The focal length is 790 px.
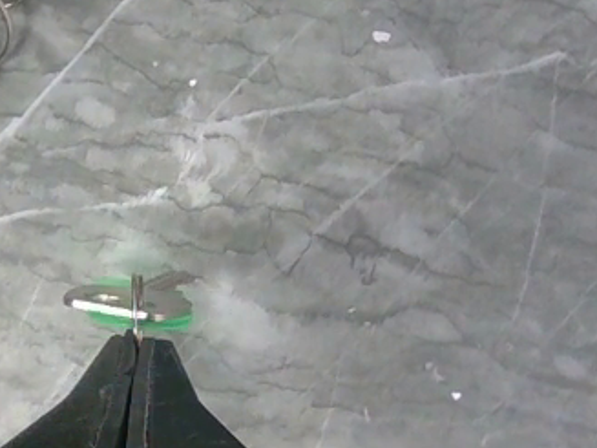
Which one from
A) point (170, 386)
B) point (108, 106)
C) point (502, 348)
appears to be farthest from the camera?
point (502, 348)

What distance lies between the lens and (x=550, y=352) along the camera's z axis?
222 millimetres

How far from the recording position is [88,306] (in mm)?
199

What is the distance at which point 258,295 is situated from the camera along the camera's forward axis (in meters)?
0.207

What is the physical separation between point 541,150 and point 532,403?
67mm

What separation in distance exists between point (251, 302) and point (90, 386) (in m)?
0.098

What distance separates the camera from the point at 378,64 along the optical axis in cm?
20.6

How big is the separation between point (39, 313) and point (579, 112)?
14.8 cm

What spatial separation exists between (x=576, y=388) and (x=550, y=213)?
0.048m

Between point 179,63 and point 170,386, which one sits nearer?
point 170,386

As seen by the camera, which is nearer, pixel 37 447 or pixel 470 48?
pixel 37 447

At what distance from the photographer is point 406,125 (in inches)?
8.22

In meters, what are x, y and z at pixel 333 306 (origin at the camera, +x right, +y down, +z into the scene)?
(0.008, 0.022, 0.211)

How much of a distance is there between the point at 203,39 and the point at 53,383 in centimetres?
9.6

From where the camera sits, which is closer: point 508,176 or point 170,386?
point 170,386

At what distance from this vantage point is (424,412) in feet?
0.716

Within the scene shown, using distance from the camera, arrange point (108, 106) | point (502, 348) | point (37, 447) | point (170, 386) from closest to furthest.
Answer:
point (37, 447) < point (170, 386) < point (108, 106) < point (502, 348)

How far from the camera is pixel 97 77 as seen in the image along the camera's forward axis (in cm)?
19.4

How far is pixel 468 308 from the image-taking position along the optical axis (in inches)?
8.55

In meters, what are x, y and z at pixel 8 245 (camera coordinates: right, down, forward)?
(-0.074, 0.005, 0.194)

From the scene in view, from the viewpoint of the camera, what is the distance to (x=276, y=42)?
20.1 cm

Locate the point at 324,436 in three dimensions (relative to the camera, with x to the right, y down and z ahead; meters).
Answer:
(0.006, 0.057, 0.214)

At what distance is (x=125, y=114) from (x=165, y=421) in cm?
11.6
